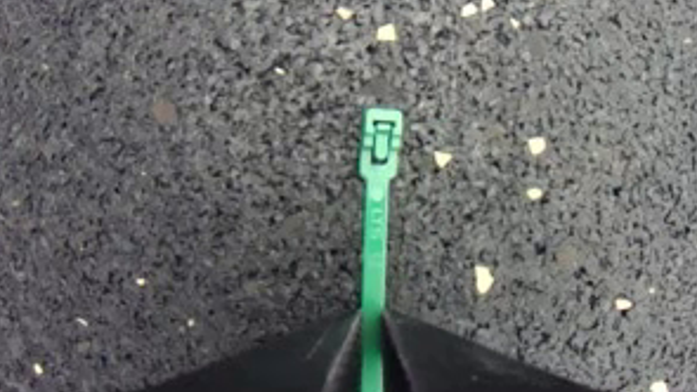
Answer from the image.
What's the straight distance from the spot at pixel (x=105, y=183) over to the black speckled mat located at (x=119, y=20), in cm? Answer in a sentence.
That's roughly 3.9 cm.

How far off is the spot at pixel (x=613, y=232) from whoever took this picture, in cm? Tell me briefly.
11.7 cm or so.

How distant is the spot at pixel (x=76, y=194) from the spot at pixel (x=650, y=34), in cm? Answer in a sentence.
It's about 14.8 cm.

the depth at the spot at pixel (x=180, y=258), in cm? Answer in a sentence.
Its depth is about 11.6 cm.

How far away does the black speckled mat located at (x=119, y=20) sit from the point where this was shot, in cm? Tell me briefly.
Somewhere near 11.7 cm.

